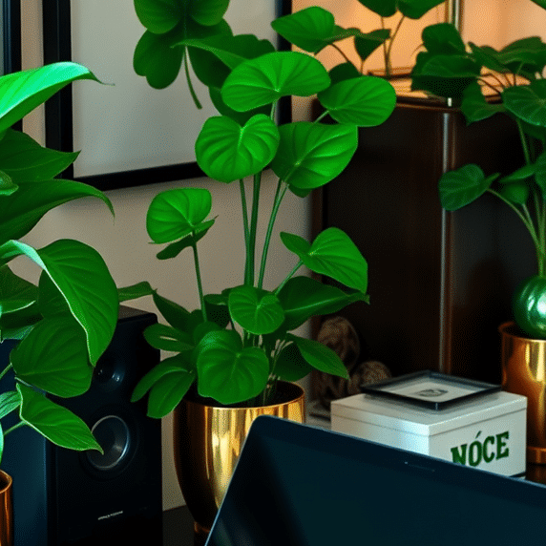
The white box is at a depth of 2.5 m.
